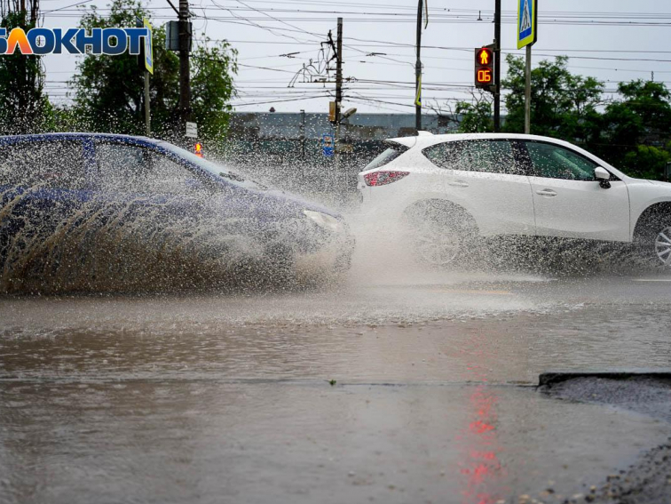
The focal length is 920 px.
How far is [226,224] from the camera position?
8231 millimetres

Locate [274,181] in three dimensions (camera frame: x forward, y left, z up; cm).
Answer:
(1250, 82, 95)

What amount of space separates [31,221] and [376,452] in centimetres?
578

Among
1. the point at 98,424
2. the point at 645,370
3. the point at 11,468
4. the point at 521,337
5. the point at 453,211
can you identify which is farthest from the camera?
the point at 453,211

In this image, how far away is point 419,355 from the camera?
5256 mm

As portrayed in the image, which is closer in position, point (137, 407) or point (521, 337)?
point (137, 407)

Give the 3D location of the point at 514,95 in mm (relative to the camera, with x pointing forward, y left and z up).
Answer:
(55636, -10781, 9417)

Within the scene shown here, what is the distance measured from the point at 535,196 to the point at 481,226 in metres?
0.72

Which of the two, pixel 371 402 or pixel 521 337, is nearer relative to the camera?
pixel 371 402

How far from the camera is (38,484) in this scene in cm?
303

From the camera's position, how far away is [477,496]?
2865 mm

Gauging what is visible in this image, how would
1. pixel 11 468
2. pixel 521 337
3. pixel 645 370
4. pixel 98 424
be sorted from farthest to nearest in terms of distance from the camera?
pixel 521 337 > pixel 645 370 > pixel 98 424 > pixel 11 468

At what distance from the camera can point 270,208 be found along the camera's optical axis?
27.4 feet

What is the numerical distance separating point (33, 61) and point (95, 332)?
36566 millimetres

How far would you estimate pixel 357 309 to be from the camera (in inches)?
281

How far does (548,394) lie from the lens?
4.29 metres

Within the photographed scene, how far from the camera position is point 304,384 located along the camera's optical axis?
4.50 m

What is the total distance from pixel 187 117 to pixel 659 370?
20.2 meters

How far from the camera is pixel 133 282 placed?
842 cm

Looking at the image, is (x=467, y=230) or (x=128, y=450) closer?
(x=128, y=450)

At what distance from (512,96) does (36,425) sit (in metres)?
54.3

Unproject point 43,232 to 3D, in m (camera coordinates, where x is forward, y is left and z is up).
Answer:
(8.23, 2.61, 0.17)

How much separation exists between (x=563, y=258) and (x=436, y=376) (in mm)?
5883
